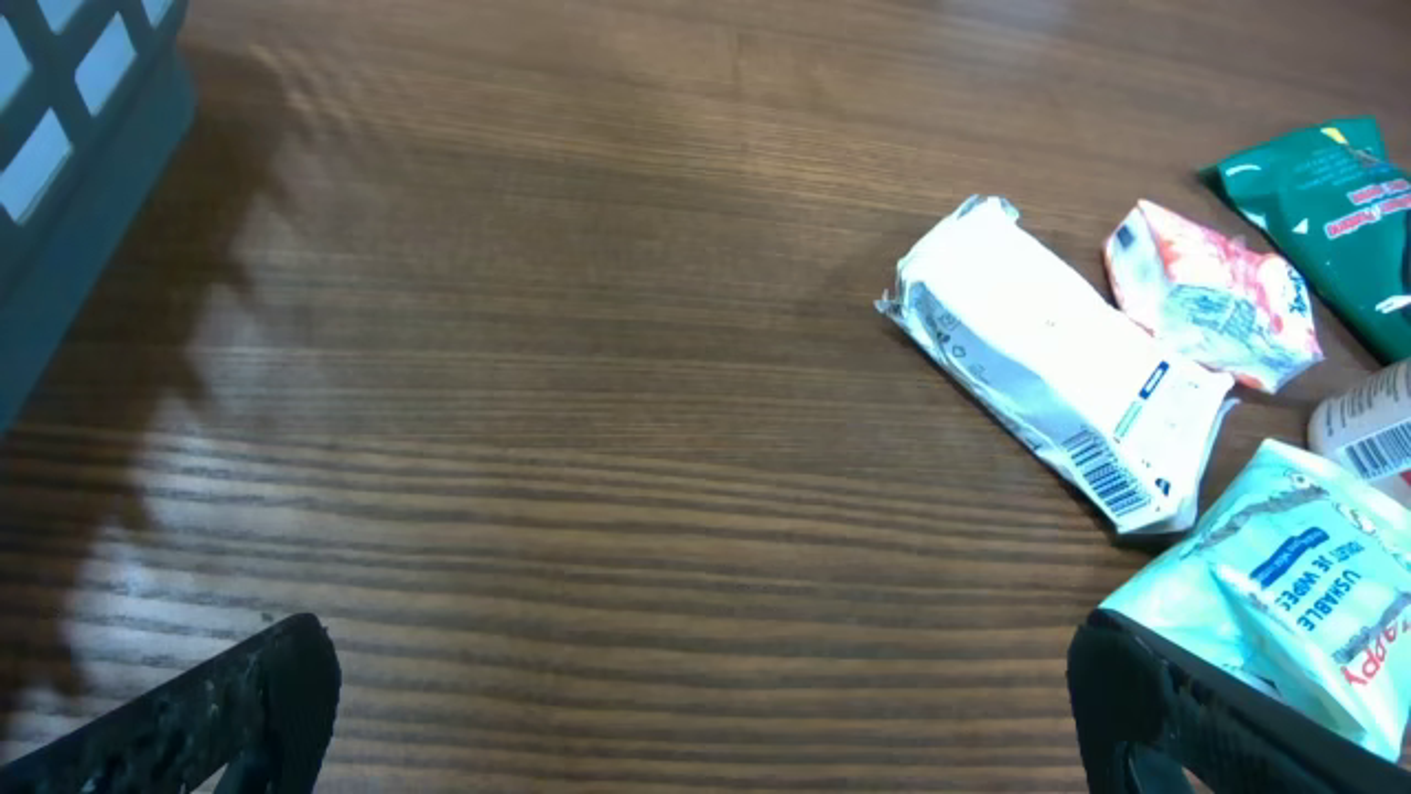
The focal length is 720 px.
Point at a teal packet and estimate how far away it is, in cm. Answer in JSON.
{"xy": [1275, 594], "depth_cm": 18.9}
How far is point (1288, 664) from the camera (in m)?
0.182
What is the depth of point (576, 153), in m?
0.274
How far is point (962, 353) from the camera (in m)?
0.246
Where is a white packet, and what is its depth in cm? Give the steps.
Position in the image: (1114, 409)
Opposite edges: (933, 232), (1200, 477)
Apparent size = √((1200 - 933)² + (477 - 232)²) = 362 px
Actual size ≈ 11.8 cm
Depth = focal length × actual size / apparent size = 720 × 11.8 / 362 = 23.5 cm
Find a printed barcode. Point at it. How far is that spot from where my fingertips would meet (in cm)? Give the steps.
Where the fingertips would meet: pixel (701, 651), depth ≈ 9.5 cm
Printed barcode: pixel (1114, 486), depth ≈ 23.1 cm
Forward = object depth - fingertip depth = 23.1 - 9.5 = 13.6 cm
Right of the fingertips ≈ 13.3 cm
Down from the fingertips ≈ -0.5 cm
Distance = √(forward² + right² + down²) = √(13.6² + 13.3² + (-0.5)²) = 19.0 cm
